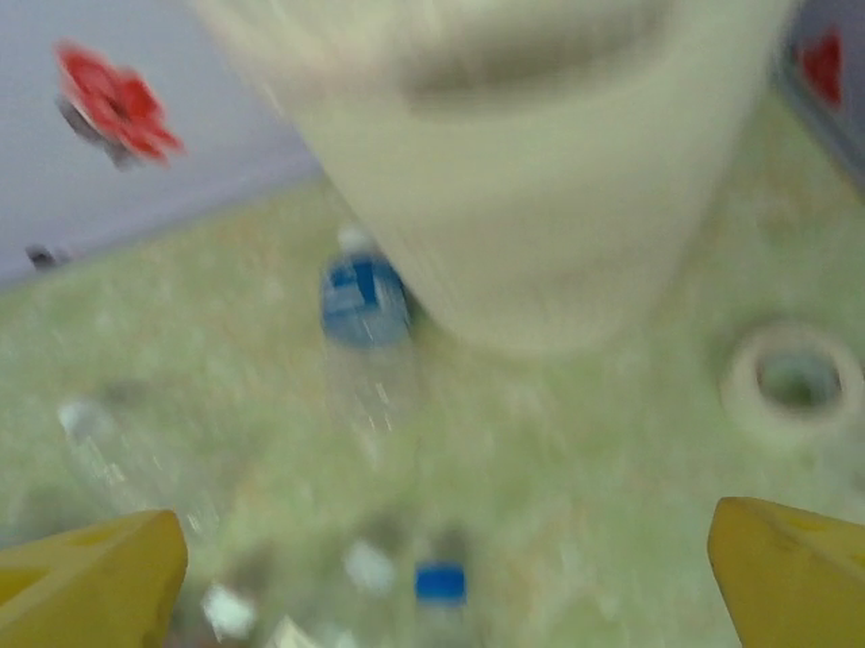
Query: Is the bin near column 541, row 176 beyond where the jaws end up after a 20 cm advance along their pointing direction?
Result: no
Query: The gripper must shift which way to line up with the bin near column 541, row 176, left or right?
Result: right
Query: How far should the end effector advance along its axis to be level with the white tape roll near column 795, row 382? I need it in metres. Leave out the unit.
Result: 0.193
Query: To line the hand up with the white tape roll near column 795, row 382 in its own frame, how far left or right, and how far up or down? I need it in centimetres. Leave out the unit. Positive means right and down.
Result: +20.7, +8.6
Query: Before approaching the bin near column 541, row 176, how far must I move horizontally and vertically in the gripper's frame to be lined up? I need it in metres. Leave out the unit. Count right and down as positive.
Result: +0.037, -0.040
